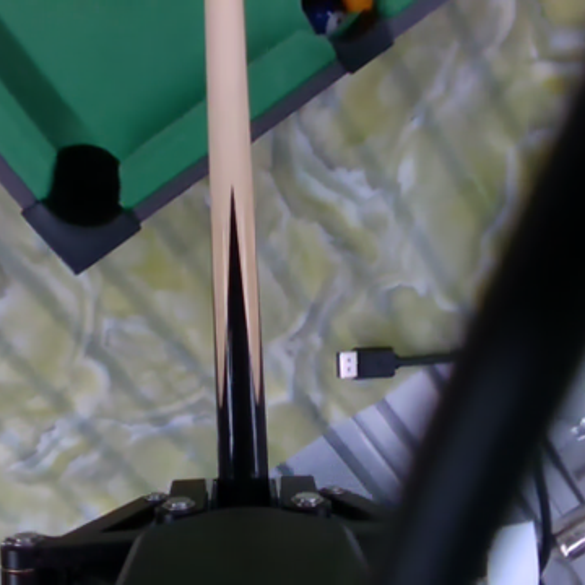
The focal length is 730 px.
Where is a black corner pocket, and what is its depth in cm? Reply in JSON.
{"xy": [82, 202], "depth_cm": 34.1}
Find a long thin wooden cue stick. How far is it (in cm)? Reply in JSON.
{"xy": [236, 291], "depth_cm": 16.6}
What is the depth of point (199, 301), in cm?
44.2
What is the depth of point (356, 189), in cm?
42.9
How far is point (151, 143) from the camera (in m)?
0.332
